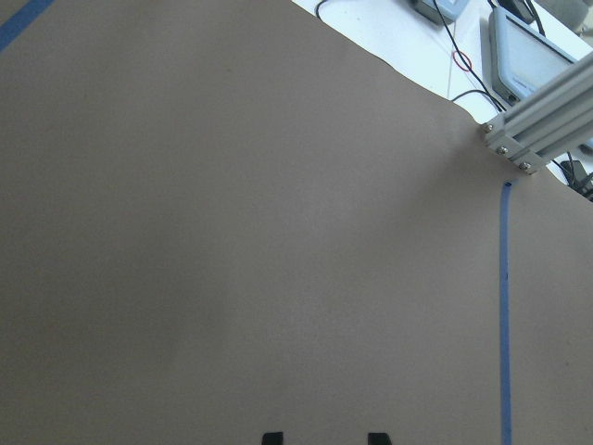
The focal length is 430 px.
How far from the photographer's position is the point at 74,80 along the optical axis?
0.249m

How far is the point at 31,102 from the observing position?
9.11 inches

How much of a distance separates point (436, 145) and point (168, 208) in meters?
0.260

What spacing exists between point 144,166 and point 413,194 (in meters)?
0.211

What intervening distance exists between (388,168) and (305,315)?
0.153m

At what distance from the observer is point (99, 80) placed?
0.843ft

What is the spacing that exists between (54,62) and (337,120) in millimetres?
198

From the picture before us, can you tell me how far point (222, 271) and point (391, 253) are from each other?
0.131m

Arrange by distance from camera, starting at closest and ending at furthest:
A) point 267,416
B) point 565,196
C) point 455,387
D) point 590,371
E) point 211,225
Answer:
point 267,416, point 211,225, point 455,387, point 590,371, point 565,196

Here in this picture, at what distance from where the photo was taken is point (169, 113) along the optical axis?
0.271m

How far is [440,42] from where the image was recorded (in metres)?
0.708

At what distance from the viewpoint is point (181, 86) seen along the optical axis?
284 mm

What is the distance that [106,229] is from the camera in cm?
22.4

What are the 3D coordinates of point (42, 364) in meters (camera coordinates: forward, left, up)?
(0.188, 0.111, -0.061)

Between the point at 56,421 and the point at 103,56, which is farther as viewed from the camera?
the point at 103,56

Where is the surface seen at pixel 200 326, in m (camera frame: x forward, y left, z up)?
(0.227, 0.051, -0.054)

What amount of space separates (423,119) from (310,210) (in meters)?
0.178

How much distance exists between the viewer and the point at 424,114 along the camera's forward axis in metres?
0.406

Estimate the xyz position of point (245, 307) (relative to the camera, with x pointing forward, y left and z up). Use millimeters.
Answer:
(244, 29, -47)

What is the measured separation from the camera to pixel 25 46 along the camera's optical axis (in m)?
0.242

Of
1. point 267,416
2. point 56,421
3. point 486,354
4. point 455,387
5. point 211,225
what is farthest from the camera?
point 486,354

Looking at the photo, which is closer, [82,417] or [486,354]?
[82,417]
